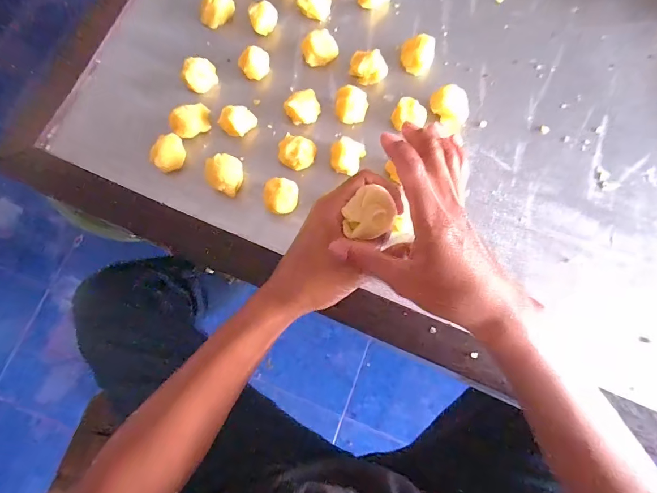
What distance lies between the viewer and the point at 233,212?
36.2cm

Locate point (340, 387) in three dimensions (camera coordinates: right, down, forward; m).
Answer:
(0.032, 0.378, 1.016)

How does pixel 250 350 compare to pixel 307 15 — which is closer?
pixel 250 350

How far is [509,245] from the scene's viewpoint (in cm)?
35.0

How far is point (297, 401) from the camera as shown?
40.04 inches

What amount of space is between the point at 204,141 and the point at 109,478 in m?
0.303

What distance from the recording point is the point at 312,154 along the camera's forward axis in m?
0.355

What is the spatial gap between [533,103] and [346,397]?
0.848 meters

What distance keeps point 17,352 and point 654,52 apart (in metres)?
1.495

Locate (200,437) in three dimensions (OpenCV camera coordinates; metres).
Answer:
(-0.108, 0.160, 0.316)

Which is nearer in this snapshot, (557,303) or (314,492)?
(557,303)

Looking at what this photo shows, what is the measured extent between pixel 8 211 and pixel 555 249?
1618mm

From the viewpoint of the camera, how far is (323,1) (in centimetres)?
39.5

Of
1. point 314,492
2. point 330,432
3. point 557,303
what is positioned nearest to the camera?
point 557,303

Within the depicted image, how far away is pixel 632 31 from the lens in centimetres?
39.4

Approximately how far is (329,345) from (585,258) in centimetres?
77.9

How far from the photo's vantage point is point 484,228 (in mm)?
353

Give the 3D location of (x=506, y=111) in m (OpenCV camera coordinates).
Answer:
(0.179, -0.136, 0.379)

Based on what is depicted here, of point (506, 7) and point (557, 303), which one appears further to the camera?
point (506, 7)

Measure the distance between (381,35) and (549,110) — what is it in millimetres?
189

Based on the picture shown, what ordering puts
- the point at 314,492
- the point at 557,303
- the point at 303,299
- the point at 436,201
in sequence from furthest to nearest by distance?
the point at 314,492 > the point at 557,303 > the point at 303,299 > the point at 436,201

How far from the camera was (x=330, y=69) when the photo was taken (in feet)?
1.306

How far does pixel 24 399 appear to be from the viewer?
3.519ft
